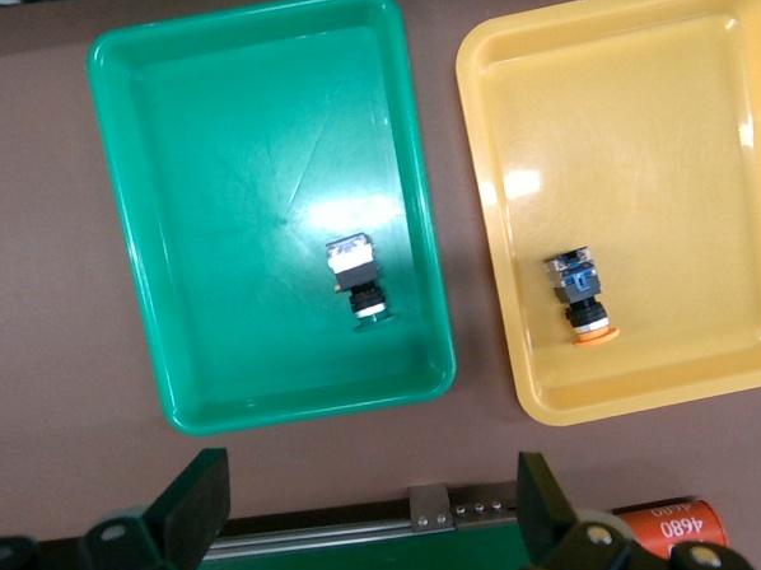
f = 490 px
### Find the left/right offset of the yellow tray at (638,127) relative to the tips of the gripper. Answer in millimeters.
205 mm right, approximately.

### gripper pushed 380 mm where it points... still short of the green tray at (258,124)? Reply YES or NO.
NO

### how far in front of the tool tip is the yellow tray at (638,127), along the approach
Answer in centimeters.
I'd say 26.7 cm.

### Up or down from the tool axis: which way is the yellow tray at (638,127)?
It's up.

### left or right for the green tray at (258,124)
Looks like left.

